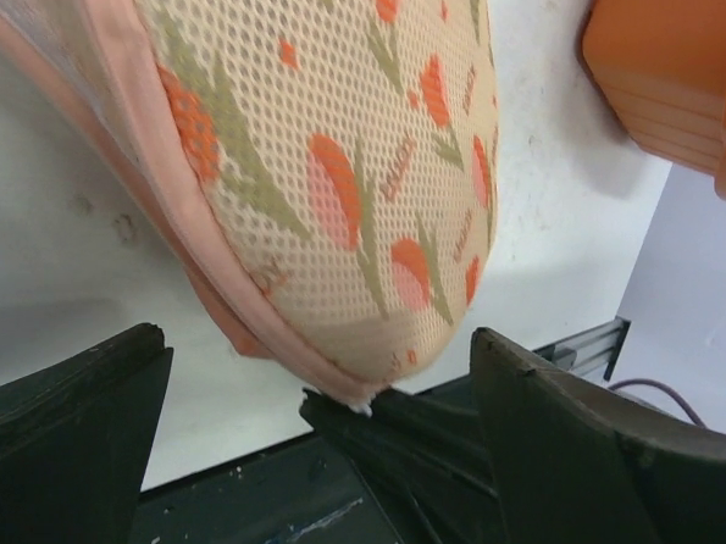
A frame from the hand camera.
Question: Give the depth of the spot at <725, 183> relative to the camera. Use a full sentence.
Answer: From where the picture was taken, the spot at <725, 183> is about 366mm away.

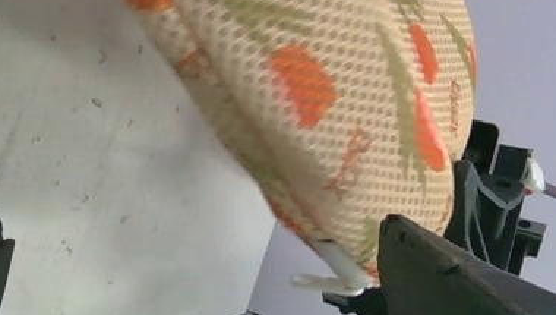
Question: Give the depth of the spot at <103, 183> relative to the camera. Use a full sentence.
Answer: From where the picture was taken, the spot at <103, 183> is about 348mm away.

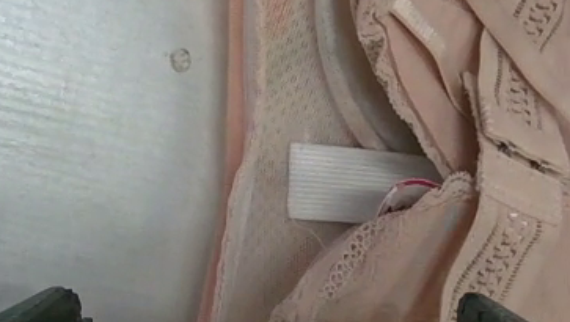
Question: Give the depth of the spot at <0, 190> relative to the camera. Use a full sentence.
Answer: From where the picture was taken, the spot at <0, 190> is about 176mm away.

